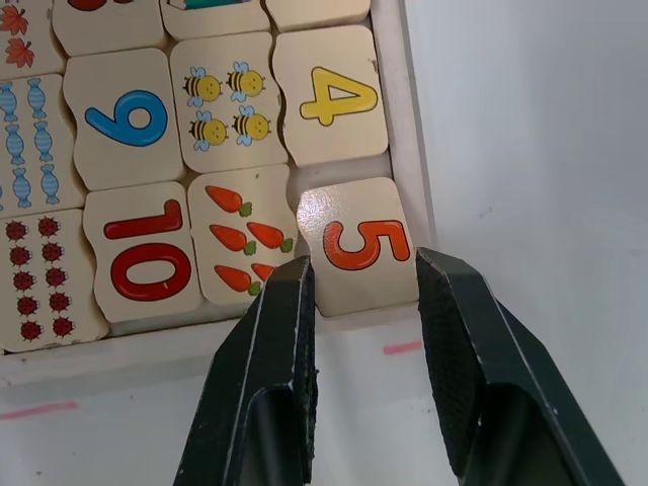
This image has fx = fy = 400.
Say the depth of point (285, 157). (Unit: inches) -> 4.2 inches
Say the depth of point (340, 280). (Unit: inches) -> 3.9 inches
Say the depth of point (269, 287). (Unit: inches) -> 3.3 inches
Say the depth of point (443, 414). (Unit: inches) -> 3.1 inches
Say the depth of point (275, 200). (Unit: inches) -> 4.2 inches
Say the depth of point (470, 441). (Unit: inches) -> 2.6 inches
